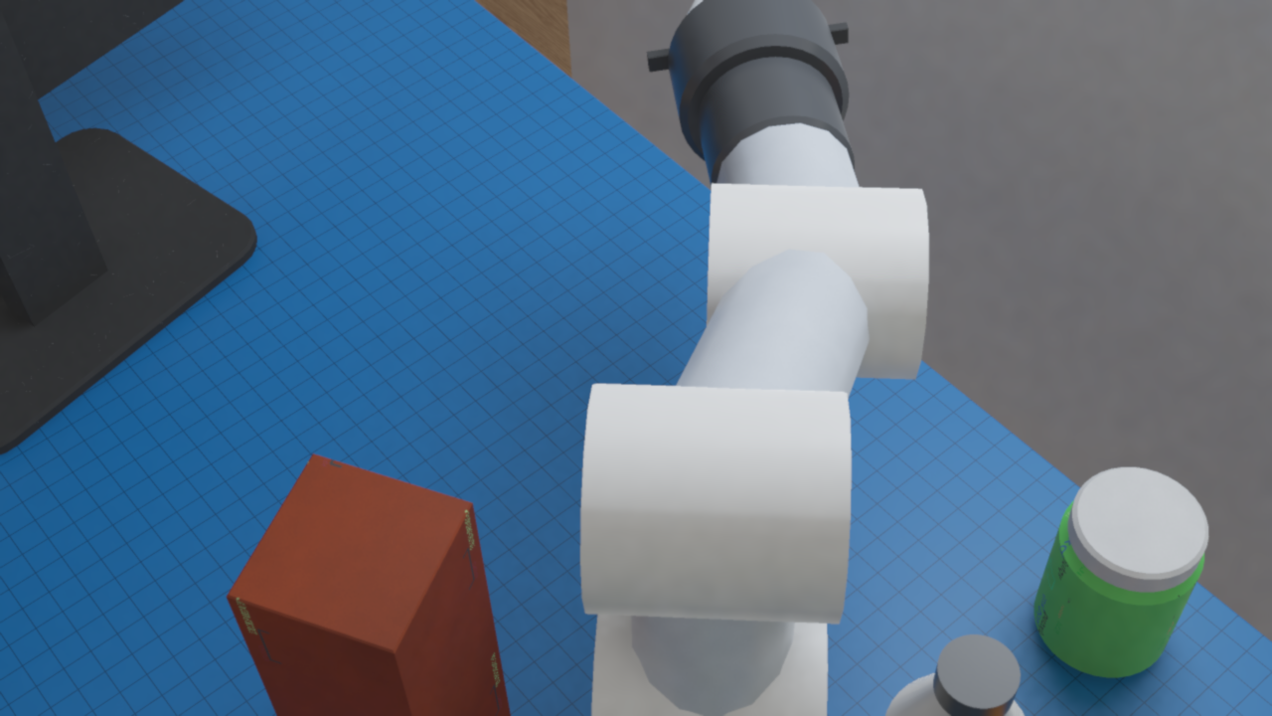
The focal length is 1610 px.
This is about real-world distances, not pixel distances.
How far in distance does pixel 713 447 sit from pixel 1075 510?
0.277 meters

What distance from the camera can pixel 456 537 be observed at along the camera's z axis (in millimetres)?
624

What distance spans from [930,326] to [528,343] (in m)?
0.683

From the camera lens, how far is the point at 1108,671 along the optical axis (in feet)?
2.558

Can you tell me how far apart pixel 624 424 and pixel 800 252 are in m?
0.143

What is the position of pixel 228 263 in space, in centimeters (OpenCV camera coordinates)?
(-24.4, -5.7, 96.3)

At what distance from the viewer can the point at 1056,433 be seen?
4.768 ft

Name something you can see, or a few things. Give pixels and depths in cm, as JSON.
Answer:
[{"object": "jar", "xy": [1120, 572], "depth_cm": 72.0}]

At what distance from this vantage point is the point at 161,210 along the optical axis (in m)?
0.991

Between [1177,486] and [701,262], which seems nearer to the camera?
[1177,486]

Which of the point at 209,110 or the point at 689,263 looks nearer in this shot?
the point at 689,263

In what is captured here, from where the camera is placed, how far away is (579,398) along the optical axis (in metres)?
0.906

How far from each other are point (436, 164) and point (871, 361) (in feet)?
1.466

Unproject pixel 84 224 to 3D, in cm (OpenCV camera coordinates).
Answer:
(-31.7, -7.7, 92.7)

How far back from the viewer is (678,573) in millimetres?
531

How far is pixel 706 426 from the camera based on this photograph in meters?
0.536

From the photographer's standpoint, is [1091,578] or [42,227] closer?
[1091,578]

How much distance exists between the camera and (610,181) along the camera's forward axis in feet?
3.323
